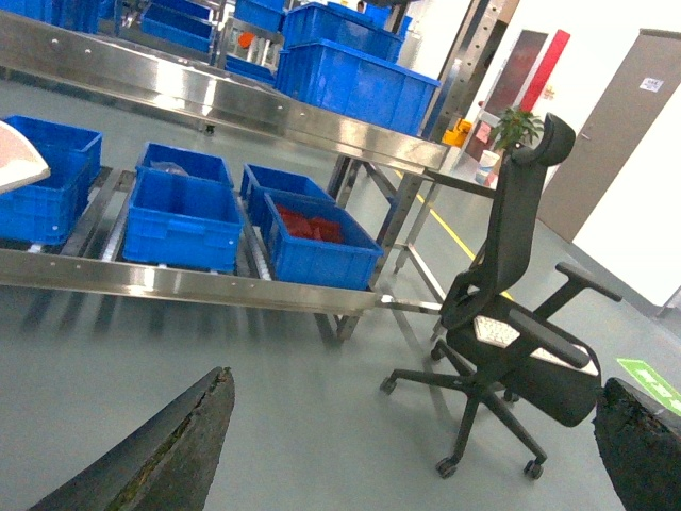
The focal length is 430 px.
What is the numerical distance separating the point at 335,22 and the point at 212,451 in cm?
165.6

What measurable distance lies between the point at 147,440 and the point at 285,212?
1.756 m

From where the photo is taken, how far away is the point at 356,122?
1.162 m

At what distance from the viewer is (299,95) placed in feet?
3.929

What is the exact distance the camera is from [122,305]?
1.579m

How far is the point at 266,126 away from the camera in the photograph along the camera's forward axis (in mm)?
1093

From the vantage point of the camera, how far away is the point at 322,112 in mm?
1121

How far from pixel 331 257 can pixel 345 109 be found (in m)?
0.496

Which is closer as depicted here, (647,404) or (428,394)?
(647,404)

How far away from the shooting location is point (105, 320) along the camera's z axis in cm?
148.6

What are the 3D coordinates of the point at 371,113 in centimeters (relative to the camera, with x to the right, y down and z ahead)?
(6.2, -42.5, 119.4)

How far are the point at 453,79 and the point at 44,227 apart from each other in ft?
4.160

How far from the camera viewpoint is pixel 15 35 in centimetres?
85.8

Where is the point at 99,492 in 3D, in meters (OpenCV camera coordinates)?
(-0.038, 0.035, 0.064)

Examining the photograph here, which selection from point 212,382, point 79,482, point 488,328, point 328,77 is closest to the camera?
point 79,482

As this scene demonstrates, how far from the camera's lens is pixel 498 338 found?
55.96 inches

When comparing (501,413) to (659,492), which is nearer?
(659,492)
